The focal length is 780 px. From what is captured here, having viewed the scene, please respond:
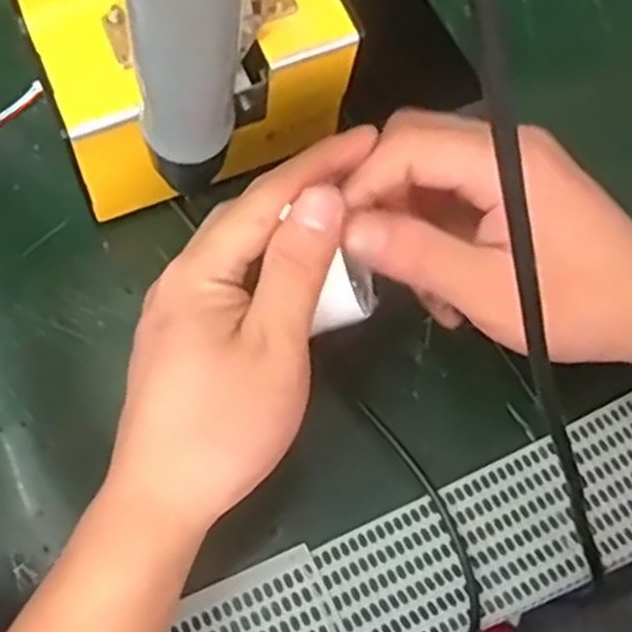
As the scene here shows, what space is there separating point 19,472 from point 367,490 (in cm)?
14.8

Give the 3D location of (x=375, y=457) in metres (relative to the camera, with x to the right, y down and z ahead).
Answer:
(0.025, 0.062, 0.341)

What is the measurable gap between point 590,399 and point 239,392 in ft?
0.593

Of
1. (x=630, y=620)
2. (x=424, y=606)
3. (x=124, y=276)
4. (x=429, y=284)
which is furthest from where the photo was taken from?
(x=630, y=620)

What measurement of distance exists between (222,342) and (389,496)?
13.1 cm

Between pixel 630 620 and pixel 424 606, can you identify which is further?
pixel 630 620

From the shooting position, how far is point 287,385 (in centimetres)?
25.2

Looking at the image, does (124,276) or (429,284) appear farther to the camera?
(124,276)

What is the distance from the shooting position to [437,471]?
1.124ft

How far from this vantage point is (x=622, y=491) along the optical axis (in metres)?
0.356

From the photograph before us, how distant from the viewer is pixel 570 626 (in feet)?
1.641

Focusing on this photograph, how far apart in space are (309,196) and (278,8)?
0.326 ft

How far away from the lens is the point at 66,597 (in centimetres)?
23.3

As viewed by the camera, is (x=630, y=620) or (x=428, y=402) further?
(x=630, y=620)

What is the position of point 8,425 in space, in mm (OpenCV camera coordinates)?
(-131, 47, 317)

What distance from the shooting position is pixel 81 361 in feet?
1.101

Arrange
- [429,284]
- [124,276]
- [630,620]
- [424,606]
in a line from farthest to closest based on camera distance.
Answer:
[630,620] > [124,276] > [424,606] > [429,284]

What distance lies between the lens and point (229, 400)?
0.791ft

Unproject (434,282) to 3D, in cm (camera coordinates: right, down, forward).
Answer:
(4.1, -1.1, 28.4)

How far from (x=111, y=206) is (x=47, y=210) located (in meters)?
0.032

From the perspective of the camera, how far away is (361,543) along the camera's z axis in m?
0.328

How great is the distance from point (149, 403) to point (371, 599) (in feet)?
0.455

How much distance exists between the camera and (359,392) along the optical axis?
0.346m
